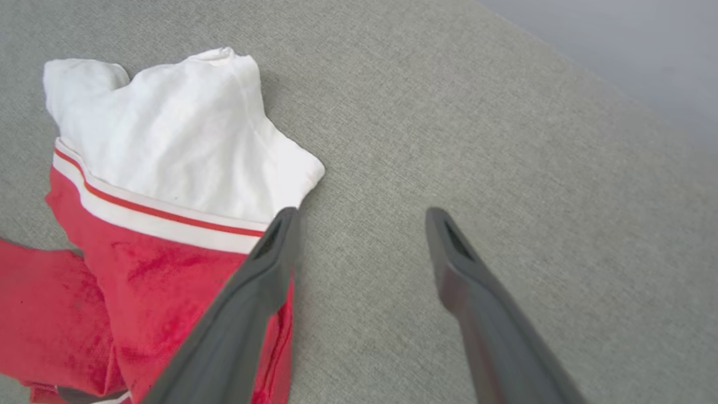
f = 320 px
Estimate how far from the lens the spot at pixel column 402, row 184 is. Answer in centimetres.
21.2
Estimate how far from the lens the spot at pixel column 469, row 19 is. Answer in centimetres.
25.0
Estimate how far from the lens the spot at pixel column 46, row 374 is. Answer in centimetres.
15.3
